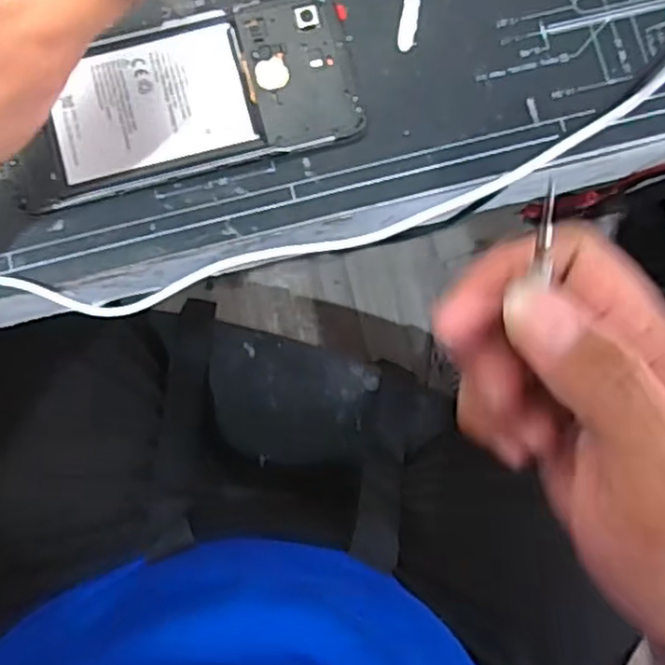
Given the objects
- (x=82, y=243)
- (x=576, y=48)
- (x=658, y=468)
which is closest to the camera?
(x=658, y=468)

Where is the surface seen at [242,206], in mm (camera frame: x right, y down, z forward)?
(-41, -57, 316)

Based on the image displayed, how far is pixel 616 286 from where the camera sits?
21.3 cm

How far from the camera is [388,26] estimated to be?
324 mm

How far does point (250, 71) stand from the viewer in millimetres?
308

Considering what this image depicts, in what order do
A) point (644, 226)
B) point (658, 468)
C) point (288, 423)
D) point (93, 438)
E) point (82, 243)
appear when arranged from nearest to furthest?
point (658, 468)
point (82, 243)
point (93, 438)
point (288, 423)
point (644, 226)

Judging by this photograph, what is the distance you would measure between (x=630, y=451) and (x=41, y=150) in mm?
250

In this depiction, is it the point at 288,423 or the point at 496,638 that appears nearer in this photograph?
the point at 496,638

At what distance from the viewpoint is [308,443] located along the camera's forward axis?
0.60 m

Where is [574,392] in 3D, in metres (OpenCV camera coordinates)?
(0.063, 0.015, 0.201)

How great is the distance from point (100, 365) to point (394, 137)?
0.29 m

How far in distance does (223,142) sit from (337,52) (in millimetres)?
66

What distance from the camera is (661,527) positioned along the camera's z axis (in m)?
0.20

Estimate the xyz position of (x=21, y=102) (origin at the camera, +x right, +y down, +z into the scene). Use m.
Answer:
(-0.089, -0.066, 0.191)

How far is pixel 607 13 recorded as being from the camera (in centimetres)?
33.8

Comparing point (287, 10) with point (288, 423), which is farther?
point (288, 423)

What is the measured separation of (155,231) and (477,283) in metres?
0.16

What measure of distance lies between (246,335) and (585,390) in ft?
1.45

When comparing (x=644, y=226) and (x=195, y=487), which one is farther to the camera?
(x=644, y=226)

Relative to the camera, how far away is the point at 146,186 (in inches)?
12.02

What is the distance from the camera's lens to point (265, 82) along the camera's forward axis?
0.31 meters

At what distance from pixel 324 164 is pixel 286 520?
0.25m

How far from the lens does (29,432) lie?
0.47 m
